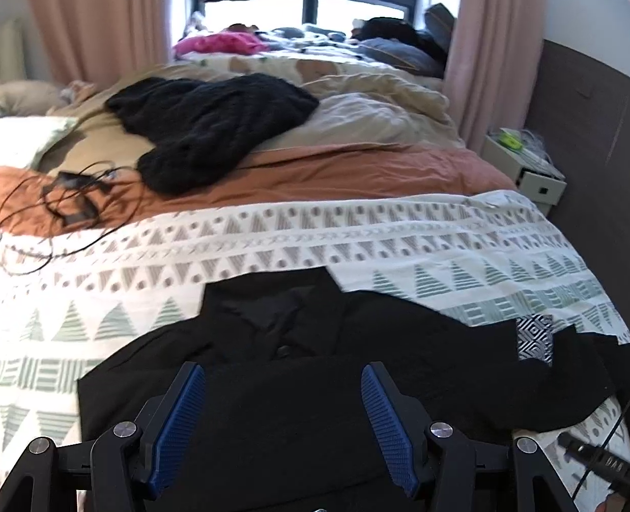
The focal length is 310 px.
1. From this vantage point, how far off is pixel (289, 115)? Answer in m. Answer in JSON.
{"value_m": 0.726}
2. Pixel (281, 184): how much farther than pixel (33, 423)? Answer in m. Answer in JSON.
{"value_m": 0.414}
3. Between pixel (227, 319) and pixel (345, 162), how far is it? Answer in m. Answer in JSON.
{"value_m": 0.482}
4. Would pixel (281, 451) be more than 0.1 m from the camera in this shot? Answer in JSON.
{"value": true}
